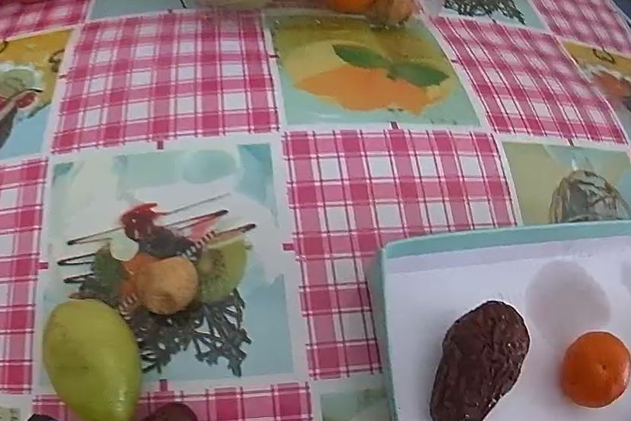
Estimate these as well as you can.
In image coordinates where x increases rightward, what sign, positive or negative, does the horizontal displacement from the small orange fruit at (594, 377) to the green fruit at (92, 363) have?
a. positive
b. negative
b. negative
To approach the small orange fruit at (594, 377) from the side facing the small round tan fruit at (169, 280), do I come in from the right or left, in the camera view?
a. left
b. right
a. left
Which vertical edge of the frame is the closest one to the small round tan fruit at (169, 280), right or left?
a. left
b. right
a. left
